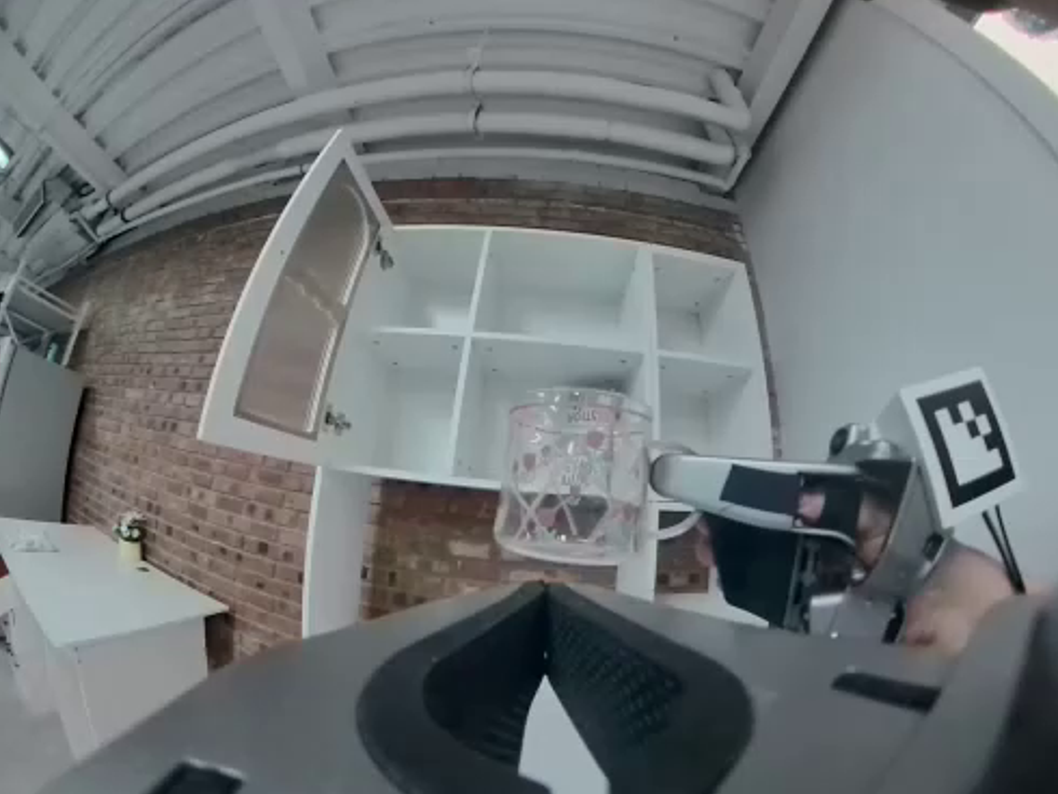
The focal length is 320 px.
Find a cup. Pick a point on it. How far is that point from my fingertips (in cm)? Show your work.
Where the fingertips would meet: pixel (566, 573), depth ≈ 11.0 cm
Cup: pixel (575, 475), depth ≈ 15.8 cm
Forward = object depth - fingertip depth = 15.8 - 11.0 = 4.8 cm
Right of the fingertips ≈ 0.8 cm
Down from the fingertips ≈ -2.8 cm
Straight-line distance = sqrt(forward^2 + right^2 + down^2) = sqrt(4.8^2 + 0.8^2 + (-2.8)^2) = 5.6 cm
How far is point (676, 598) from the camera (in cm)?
84.6
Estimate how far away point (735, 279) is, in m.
0.806
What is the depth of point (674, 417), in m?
0.889
